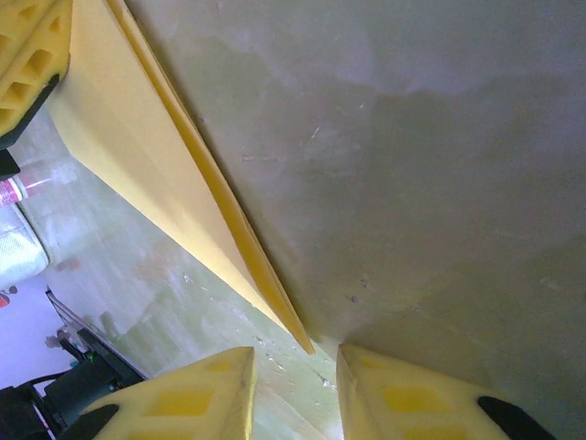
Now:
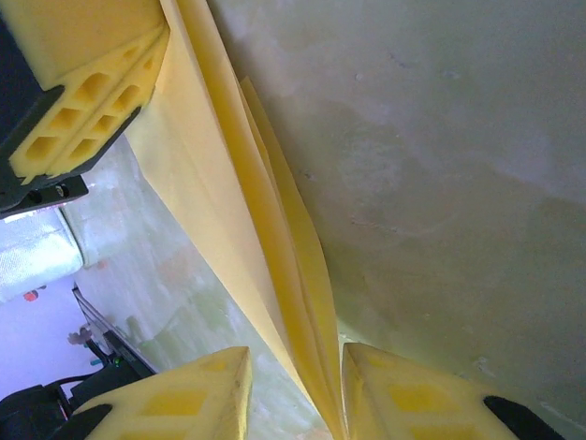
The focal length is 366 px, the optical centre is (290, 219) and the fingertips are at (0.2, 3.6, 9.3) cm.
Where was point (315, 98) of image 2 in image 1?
[193, 35]
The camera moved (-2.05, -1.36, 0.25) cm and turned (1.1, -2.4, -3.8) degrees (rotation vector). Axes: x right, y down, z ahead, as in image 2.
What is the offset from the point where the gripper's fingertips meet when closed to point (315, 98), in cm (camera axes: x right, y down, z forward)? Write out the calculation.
Same point in image 1: (193, 35)
Lens distortion: small
Without the rotation = (193, 35) rotated by (-1.1, 2.4, 3.8) degrees = (222, 40)
Parallax in x = 222 - 315 = -93 px
Pixels from centre = 222 - 290 = -68 px
Depth = (focal length * move right - pixels from centre * move ahead) / parallax = (366 * (-2.05) - (-68) * 0.25) / (-93) = (-750.3 - (-17)) / (-93) = -733.3 / (-93) = 7.9 cm
Right of the camera = (x - centre x) * depth / focal length = (315 - 290) * 7.9 / 366 = 0.5 cm
Down from the camera = (y - centre y) * depth / focal length = (98 - 219) * 7.9 / 366 = -2.6 cm
From the fingertips = (right, down, depth) - fingertips = (0.5, -2.6, 7.9) - (0.2, 3.6, 9.3) = (0.3, -6.2, -1.4) cm
Between the fingers? no
